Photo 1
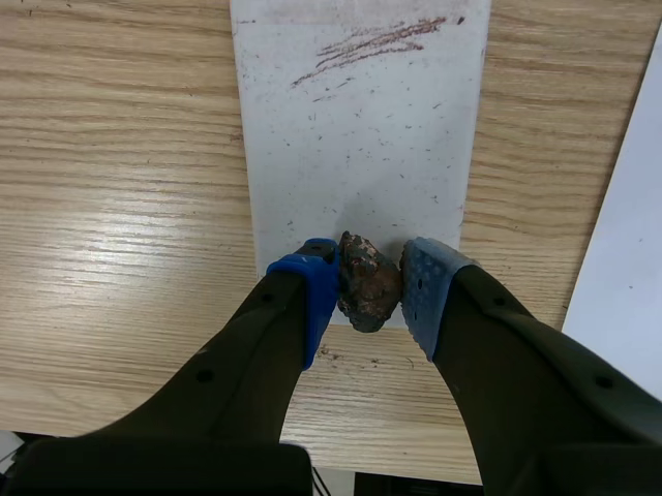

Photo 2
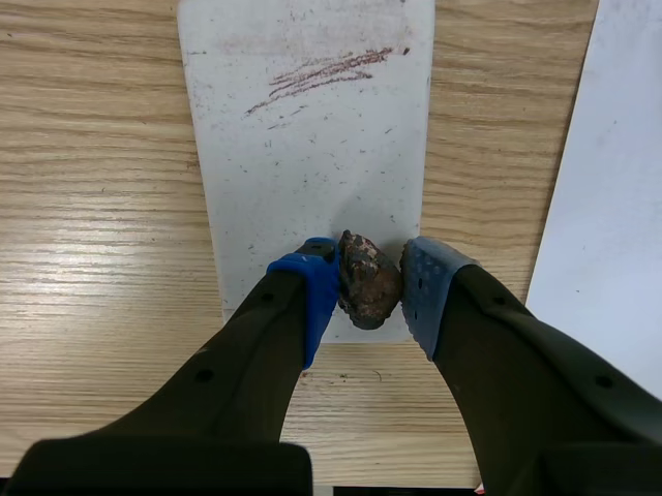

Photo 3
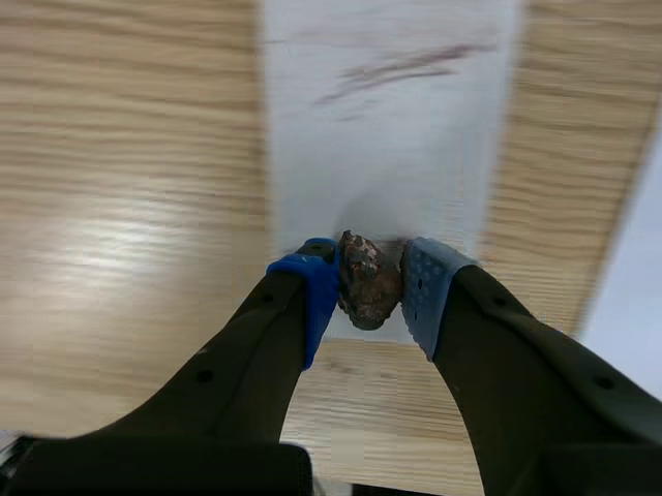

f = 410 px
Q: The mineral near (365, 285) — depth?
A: 13.1cm
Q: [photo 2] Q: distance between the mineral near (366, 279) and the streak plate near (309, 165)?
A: 4.4cm
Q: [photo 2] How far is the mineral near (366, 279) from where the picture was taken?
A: 13.3cm
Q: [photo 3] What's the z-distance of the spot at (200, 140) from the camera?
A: 12.2cm
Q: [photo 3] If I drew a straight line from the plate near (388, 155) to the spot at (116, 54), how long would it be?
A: 8.2cm
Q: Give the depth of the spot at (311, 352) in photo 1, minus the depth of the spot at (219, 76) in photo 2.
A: 2.5cm
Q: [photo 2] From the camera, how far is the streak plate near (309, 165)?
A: 10.8cm
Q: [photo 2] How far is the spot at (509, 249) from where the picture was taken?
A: 13.1cm
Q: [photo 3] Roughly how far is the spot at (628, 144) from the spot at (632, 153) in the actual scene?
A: 0.3cm
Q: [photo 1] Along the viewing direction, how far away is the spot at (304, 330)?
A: 11.4cm
